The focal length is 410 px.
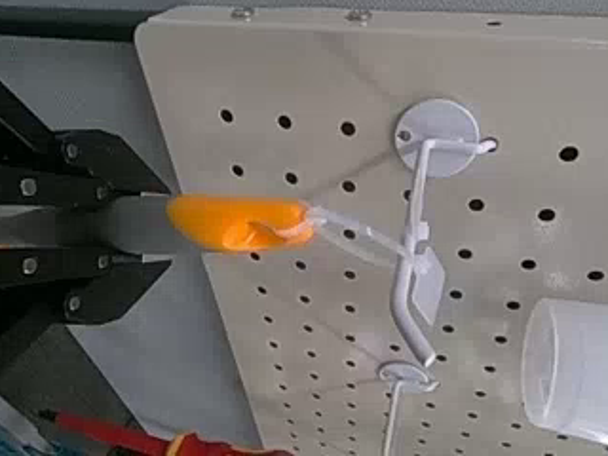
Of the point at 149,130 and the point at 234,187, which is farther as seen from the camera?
the point at 149,130

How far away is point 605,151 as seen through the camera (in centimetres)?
14.2

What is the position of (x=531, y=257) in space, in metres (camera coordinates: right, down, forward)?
(0.105, 0.014, 0.181)

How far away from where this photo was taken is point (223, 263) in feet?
0.856

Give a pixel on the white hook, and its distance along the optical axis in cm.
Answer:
[403,306], 10.2 cm

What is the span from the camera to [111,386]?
594mm

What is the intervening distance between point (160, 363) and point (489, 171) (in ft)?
1.418

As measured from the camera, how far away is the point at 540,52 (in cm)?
13.2

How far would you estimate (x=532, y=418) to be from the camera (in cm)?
9.0

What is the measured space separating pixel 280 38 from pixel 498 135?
0.093 metres

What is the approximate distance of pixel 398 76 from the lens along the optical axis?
154 mm

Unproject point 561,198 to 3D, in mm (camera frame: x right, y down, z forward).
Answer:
(105, -12, 159)

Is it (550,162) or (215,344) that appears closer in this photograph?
(550,162)

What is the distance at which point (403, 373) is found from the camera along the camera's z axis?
0.265m

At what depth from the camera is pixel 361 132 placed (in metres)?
0.173

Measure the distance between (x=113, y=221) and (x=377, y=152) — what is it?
105 mm

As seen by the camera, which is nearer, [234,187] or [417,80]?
[417,80]

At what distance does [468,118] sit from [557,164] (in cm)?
4.0
